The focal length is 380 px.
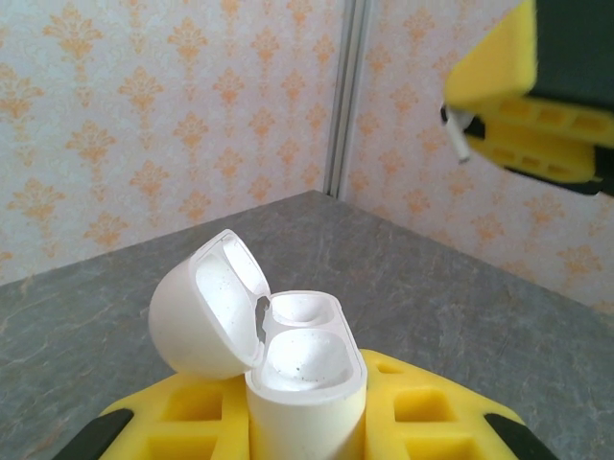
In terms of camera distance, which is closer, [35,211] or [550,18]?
[550,18]

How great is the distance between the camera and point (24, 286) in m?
0.460

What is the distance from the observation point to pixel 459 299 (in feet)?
1.705

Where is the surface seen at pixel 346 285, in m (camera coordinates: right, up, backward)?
(0.062, -0.075, -0.525)

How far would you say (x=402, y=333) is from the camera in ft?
1.470

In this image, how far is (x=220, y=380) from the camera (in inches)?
2.84

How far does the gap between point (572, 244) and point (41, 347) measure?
720 mm

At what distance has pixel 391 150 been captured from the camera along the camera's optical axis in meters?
0.754

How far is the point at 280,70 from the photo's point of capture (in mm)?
652

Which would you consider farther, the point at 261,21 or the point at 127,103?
the point at 261,21

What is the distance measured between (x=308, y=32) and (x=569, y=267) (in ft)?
1.925

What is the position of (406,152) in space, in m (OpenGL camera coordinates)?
(0.202, 0.152, -0.734)

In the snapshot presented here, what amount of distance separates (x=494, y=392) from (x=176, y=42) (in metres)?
0.570

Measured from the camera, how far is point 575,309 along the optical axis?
524 mm

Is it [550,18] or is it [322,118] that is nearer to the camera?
[550,18]

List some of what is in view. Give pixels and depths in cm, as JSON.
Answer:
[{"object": "white charging case", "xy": [305, 379], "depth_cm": 6.8}]

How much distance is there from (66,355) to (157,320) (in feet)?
1.291

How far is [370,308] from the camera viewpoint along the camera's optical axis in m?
0.486
